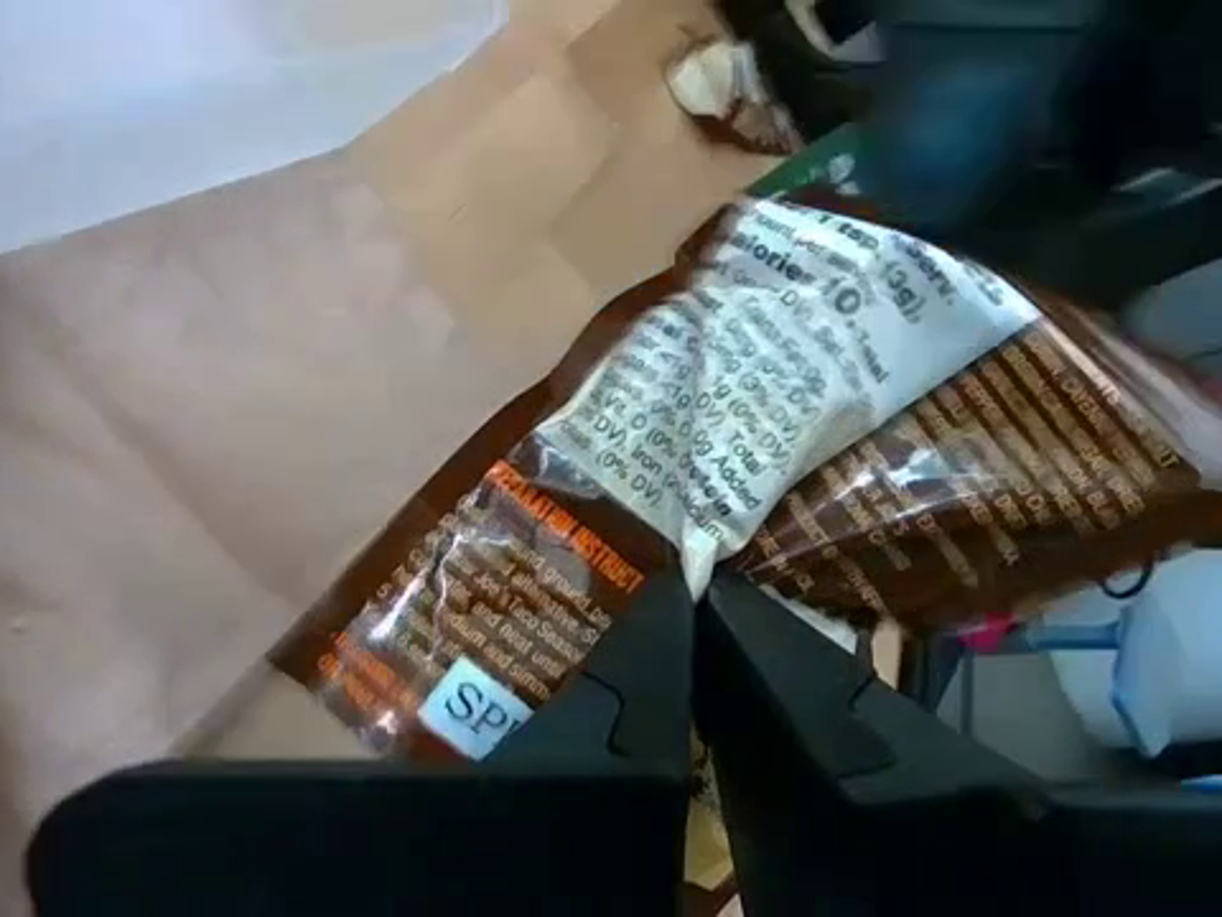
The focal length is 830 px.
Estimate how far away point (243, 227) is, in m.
0.229
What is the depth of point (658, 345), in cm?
11.3
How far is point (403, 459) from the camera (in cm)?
24.3
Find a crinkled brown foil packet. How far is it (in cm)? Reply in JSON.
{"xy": [836, 419], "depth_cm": 10.9}
